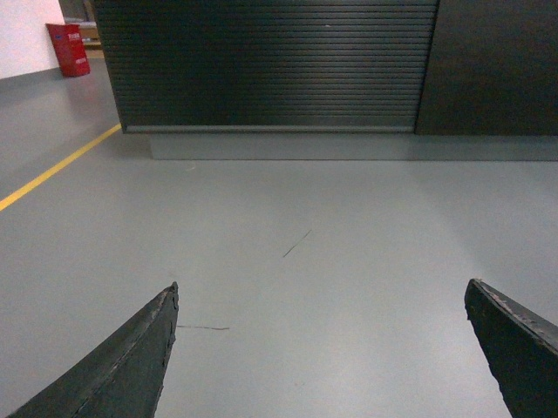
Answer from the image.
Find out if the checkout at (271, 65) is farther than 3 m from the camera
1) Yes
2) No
2
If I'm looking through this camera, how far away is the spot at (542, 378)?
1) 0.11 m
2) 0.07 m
2
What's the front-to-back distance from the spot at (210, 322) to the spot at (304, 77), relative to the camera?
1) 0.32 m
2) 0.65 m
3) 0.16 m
2
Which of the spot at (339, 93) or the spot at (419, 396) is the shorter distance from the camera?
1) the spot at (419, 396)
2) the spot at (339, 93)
1
